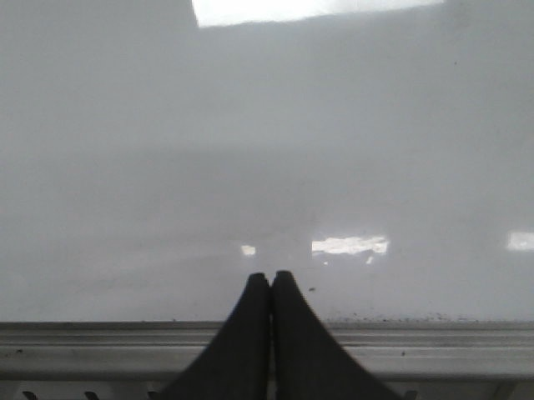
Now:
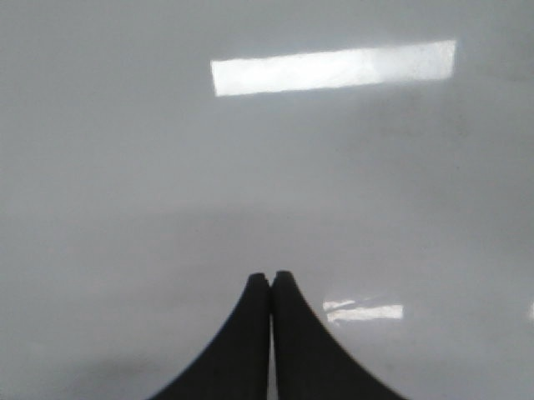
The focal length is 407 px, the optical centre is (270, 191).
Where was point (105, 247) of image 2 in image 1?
[62, 157]
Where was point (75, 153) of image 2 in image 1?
[19, 50]
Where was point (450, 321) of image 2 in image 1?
[440, 227]
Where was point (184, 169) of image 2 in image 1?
[147, 67]
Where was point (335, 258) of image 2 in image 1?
[318, 165]
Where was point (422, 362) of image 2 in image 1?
[408, 270]
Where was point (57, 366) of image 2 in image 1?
[18, 284]
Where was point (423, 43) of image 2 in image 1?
out of view
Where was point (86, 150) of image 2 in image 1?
[31, 46]
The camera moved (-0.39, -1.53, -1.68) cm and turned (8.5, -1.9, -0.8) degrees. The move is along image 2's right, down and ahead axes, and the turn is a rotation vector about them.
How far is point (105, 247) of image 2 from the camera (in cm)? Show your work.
Match in image 1: (62, 157)
Lens distortion: small
Corrected for the turn = (62, 157) rotated by (-8.5, 1.9, 0.8) degrees = (79, 215)
Disparity in y = 215 - 247 = -32 px
Pixels from centre = 215 - 191 = 24 px
Depth = (focal length × move down - pixels from centre × move ahead) / disparity = (407 × (-1.53) - 24 × (-1.68)) / (-32) = (-622.71 - (-40.32)) / (-32) = -582.39 / (-32) = 18.2 cm
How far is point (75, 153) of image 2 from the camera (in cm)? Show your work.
Match in image 1: (19, 50)
Lens distortion: small
Corrected for the turn = (19, 50) rotated by (-8.5, 1.9, 0.8) degrees = (48, 114)
Disparity in y = 114 - 153 = -39 px
Pixels from centre = 114 - 191 = -77 px
Depth = (focal length × move down - pixels from centre × move ahead) / disparity = (407 × (-1.53) - (-77) × (-1.68)) / (-39) = (-622.71 - 129.36) / (-39) = -752.07 / (-39) = 19.3 cm
